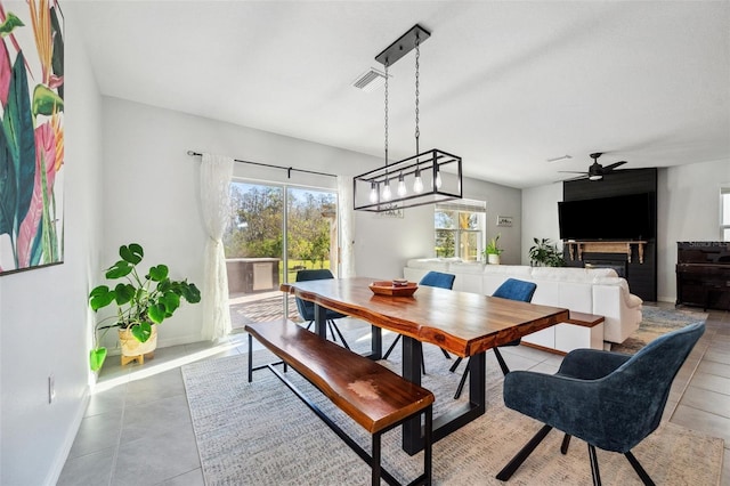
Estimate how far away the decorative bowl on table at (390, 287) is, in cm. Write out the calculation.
Opposite edges: (368, 287), (417, 289)
Physical size ≈ 38.2 cm
Size in the image = sqrt((417 - 368)^2 + (289 - 287)^2) = 49 px
Focal length ≈ 310 px
Depth = focal length * physical size / size in the image = 310 * 38.2 / 49 = 241.7 cm
